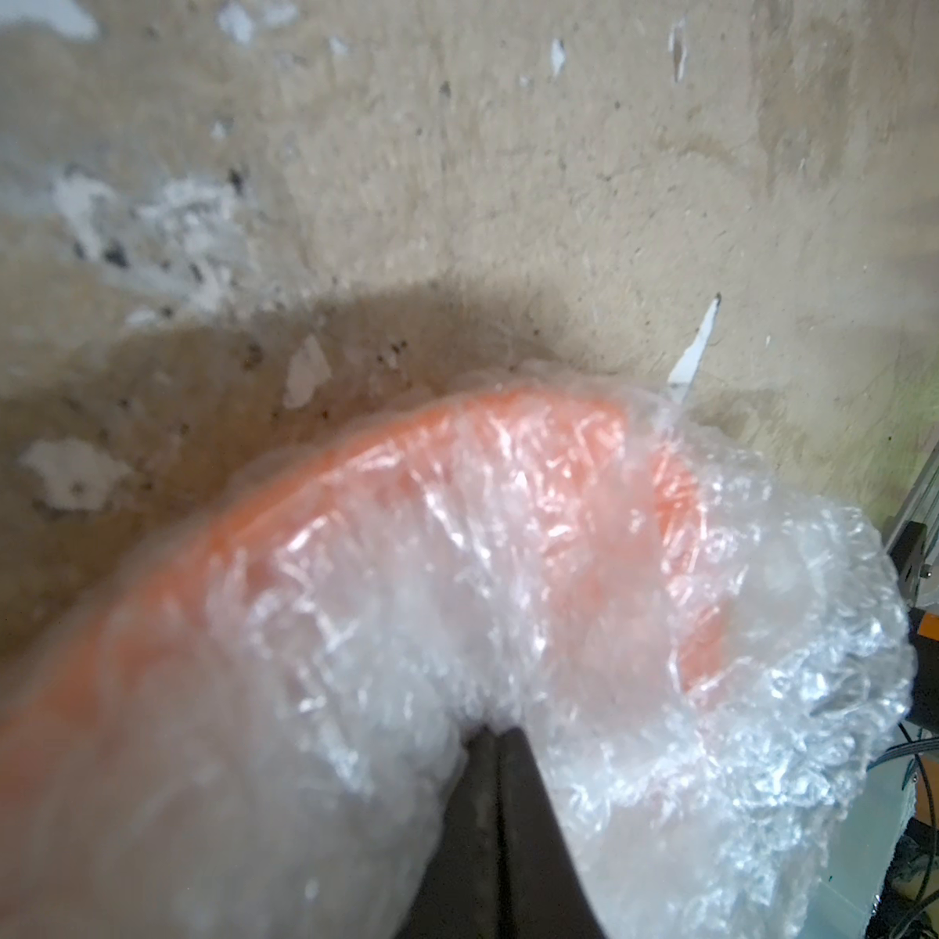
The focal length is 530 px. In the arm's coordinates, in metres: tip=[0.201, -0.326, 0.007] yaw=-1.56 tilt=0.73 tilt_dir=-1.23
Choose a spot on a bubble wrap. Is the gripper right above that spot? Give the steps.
Bubble wrap: pixel (529, 555)
Spot straight below the gripper: (463, 733)
Gap right in the picture ≈ 0.005 m
Gap up in the picture ≈ 0.037 m
Picture right, in the arm's axes = (cos(yaw), sin(yaw)) = (cos(-1.56), sin(-1.56)) = (0.011, -1.000)
Picture up, in the arm's axes = (-sin(yaw), cos(yaw)) = (1.000, 0.011)
Move = gap right · picture right + gap up · picture up = 0.005 · (0.011, -1.000) + 0.037 · (1.000, 0.011) = (0.037, -0.005) m
Goal = tip + move = (0.201, -0.326) + (0.037, -0.005) = (0.238, -0.331) m
Distance to move = √(0.037² + (-0.005)²) = 0.037 m
Lined up (within 0.02 m)? 0.037 ≥ 0.02, so no
